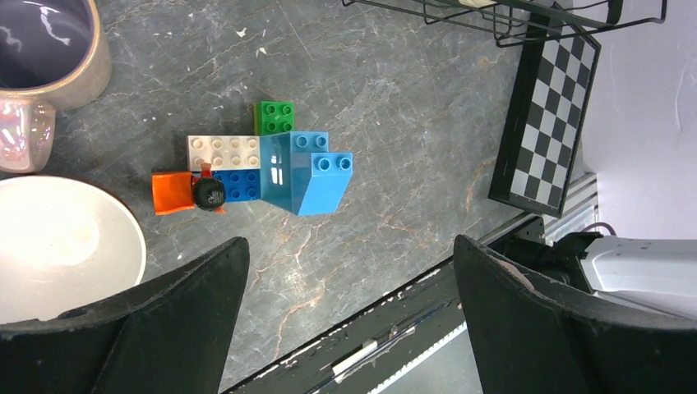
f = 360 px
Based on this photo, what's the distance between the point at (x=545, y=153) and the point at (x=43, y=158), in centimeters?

Roughly 62.1 cm.

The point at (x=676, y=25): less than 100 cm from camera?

Yes.

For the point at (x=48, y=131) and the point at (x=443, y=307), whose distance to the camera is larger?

It's the point at (x=443, y=307).

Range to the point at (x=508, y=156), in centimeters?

The depth is 55.0 cm.

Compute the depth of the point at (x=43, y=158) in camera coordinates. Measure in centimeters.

Its depth is about 24.2 cm.

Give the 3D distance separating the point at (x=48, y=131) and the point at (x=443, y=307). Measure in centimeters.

My estimate is 50.8 cm.

